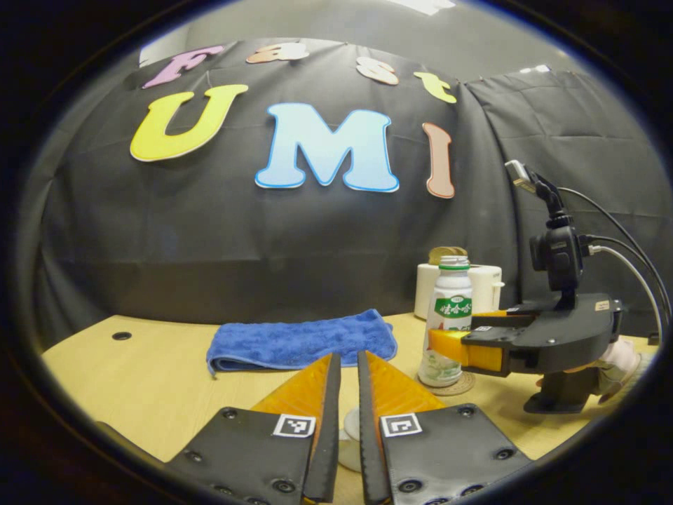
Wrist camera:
Operator: Tell me the distance between the folded blue towel seen at (302, 341) and the spot at (252, 413). (in inches) Answer in JSON.
Robot: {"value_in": 14.3}
Operator: how far is the spot at (317, 178) from the spot at (357, 190) in real life
(in inches) Answer in JSON.
Robot: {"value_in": 4.5}
Operator: How much is the distance from the spot at (447, 99) to the spot at (418, 172) (inches)? Answer in JSON.
Robot: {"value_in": 22.0}
Operator: How far is the spot at (327, 419) to the spot at (252, 228) (inches)? Answer in JSON.
Robot: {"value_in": 21.2}
Operator: Range to the spot at (317, 178) (inches)? Answer in JSON.
Robot: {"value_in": 22.9}
Operator: Are the camera and the folded blue towel seen at (302, 341) separated by more than 40 in? Answer in JSON.
Robot: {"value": false}
Operator: If I'm looking through this camera, how far away is the spot at (252, 228) (inches)? Answer in JSON.
Robot: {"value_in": 21.3}
